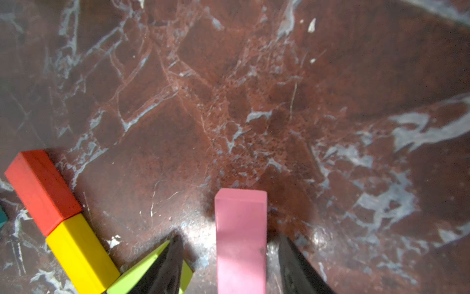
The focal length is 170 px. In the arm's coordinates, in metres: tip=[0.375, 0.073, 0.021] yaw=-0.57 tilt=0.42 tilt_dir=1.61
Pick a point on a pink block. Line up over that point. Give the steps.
Pink block: pixel (240, 239)
Where the gripper would land: (230, 242)
Offset right in the image ~ 0.006 m
Offset up in the image ~ 0.002 m
Image right, in the arm's axes = (cos(yaw), sin(yaw)) = (cos(-0.57), sin(-0.57)) = (0.842, -0.540)
Image up, in the arm's axes = (-sin(yaw), cos(yaw)) = (0.540, 0.842)
Move = offset right * image right + offset up * image up = 0.006 * (0.842, -0.540) + 0.002 * (0.540, 0.842) = (0.006, -0.002) m
Goal = tip + move = (0.375, 0.073) + (0.006, -0.002) = (0.381, 0.071) m
Length of the move = sqrt(0.006**2 + (-0.002)**2) = 0.006 m
Already lined up (within 0.02 m)? 0.006 < 0.02, so yes
